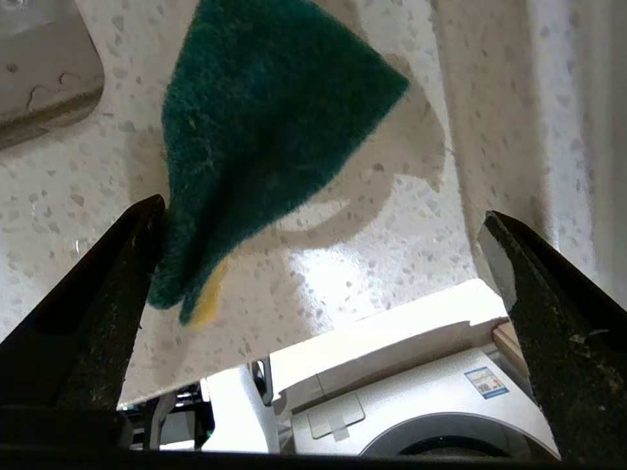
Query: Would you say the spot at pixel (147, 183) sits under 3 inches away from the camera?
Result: No.
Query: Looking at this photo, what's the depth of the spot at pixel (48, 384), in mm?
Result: In this image, the depth of the spot at pixel (48, 384) is roughly 63 millimetres.
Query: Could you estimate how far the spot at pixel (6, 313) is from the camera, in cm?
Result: The z-distance from the camera to the spot at pixel (6, 313) is 13.4 centimetres.
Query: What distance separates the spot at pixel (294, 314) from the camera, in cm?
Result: The spot at pixel (294, 314) is at a depth of 15.7 centimetres.
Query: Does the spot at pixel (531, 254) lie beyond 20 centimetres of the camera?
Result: No.
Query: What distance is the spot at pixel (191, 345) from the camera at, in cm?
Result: The spot at pixel (191, 345) has a depth from the camera of 15.3 centimetres.
